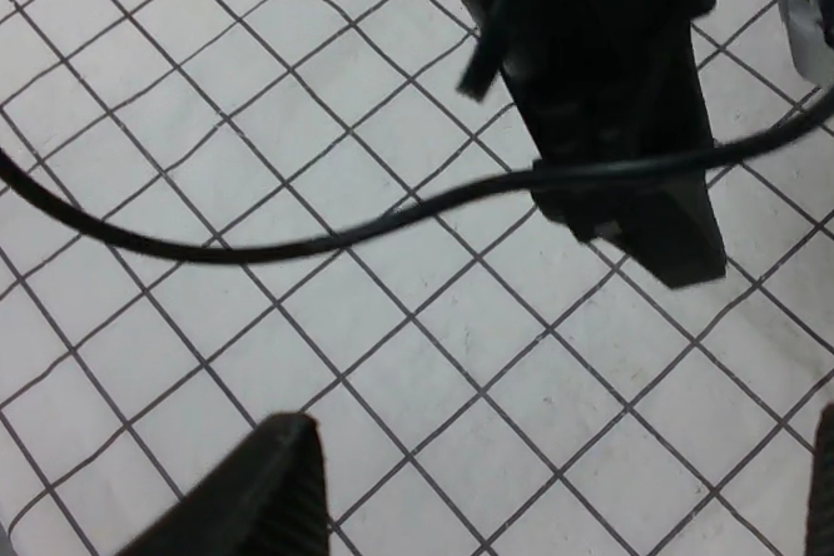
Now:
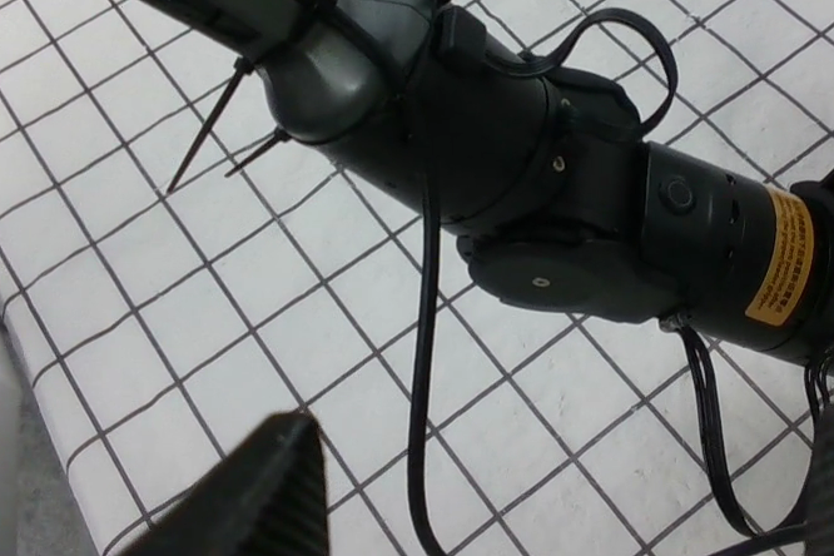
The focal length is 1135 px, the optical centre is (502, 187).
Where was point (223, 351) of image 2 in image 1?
[116, 314]
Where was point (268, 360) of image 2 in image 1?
[165, 320]
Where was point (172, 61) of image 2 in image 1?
[42, 16]
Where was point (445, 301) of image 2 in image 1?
[343, 246]
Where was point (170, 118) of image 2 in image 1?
[44, 76]
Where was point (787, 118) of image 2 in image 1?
hidden
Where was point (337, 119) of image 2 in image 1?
moved
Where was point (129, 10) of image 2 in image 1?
out of view
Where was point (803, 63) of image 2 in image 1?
out of view
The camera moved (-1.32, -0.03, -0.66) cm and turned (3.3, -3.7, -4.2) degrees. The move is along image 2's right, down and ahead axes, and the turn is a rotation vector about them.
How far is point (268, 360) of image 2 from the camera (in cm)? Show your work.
In image 1: (165, 320)
Lens distortion: small
Without the rotation = (165, 320) rotated by (-3.3, 3.7, 4.2) degrees = (230, 362)
Disparity in x = 230 − 268 = -38 px
Pixels from centre = 230 − 502 = -272 px
Depth = (focal length × move right − pixels from centre × move ahead) / disparity = (1135 × (-1.32) − (-272) × (-0.66)) / (-38) = (-1498.2 − 179.52) / (-38) = -1677.72 / (-38) = 44.2 cm
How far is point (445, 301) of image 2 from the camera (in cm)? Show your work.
In image 1: (343, 246)
Lens distortion: small
Without the rotation = (343, 246) rotated by (-3.3, 3.7, 4.2) degrees = (410, 302)
Disparity in x = 410 − 445 = -35 px
Pixels from centre = 410 − 502 = -92 px
Depth = (focal length × move right − pixels from centre × move ahead) / disparity = (1135 × (-1.32) − (-92) × (-0.66)) / (-35) = (-1498.2 − 60.72) / (-35) = -1558.92 / (-35) = 44.5 cm
